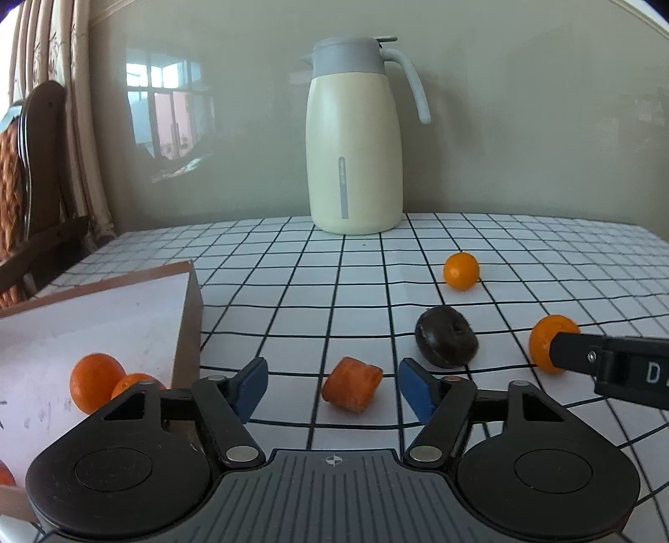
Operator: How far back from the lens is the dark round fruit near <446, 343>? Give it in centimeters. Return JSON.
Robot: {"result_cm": 17.7}
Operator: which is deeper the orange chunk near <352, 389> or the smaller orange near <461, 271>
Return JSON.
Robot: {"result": "smaller orange"}
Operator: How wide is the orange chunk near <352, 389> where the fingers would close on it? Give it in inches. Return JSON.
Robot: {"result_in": 1.0}
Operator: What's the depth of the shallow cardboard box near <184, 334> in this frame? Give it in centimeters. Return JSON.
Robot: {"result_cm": 17.5}
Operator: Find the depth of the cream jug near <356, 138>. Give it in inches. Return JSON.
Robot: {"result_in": 13.9}
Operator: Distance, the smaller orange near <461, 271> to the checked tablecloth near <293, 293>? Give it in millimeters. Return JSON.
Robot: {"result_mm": 154}
